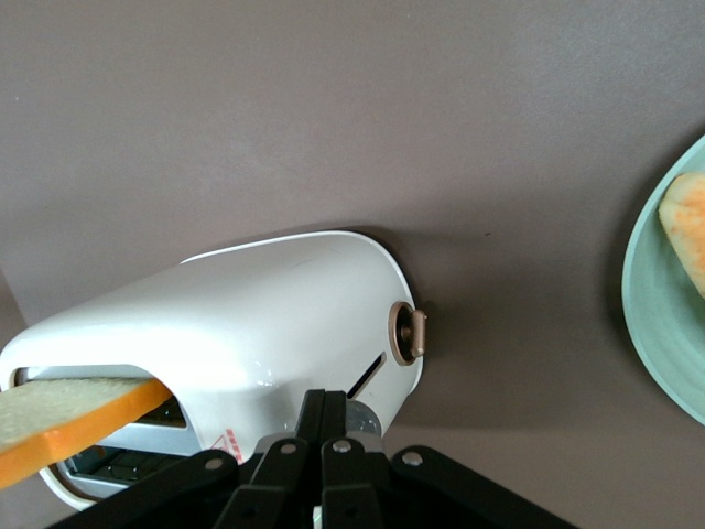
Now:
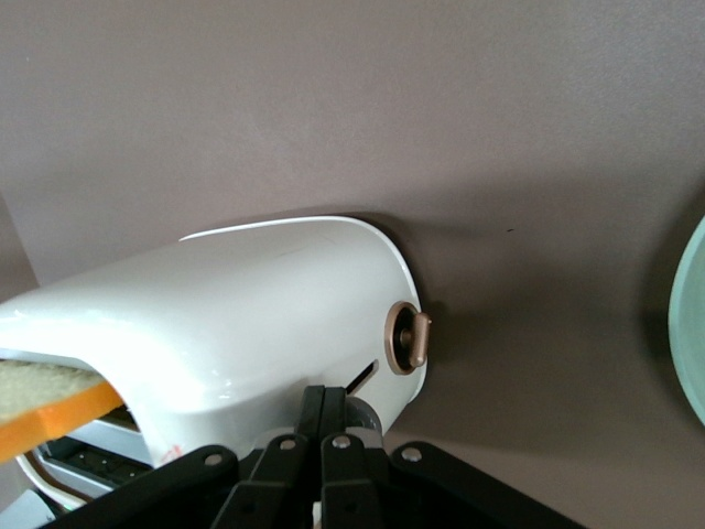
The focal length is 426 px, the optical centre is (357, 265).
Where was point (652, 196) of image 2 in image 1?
[601, 199]
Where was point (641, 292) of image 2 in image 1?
[599, 278]
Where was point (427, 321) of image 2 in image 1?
[423, 316]
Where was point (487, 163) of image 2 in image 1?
[465, 178]
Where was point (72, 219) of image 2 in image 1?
[63, 250]
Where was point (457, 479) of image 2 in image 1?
on the gripper
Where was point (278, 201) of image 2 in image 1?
[276, 220]
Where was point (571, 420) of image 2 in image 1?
[551, 395]
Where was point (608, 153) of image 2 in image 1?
[564, 165]
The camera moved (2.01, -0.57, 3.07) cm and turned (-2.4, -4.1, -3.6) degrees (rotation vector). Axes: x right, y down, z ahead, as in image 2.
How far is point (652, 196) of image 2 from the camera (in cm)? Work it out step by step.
In image 1: (601, 199)
Lens distortion: small
With the camera's turn undone = (601, 199) rotated by (2.4, 4.1, 3.6) degrees = (650, 194)
Shift in x = 650 − 652 = -2 px, too small to triangulate
Depth by eye ≈ 18.8 cm
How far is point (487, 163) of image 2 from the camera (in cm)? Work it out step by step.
In image 1: (465, 178)
Lens distortion: small
With the camera's turn undone = (465, 178) rotated by (2.4, 4.1, 3.6) degrees = (505, 165)
Shift in x = 505 − 487 = 18 px
Pixels from centre = 505 − 357 = 148 px
Depth = (focal length × move right − pixels from centre × move ahead) ÷ shift = (426 × 2.01 − 148 × 3.07) ÷ 18 = (856.26 − 454.36) ÷ 18 = 401.9 ÷ 18 = 22.3 cm
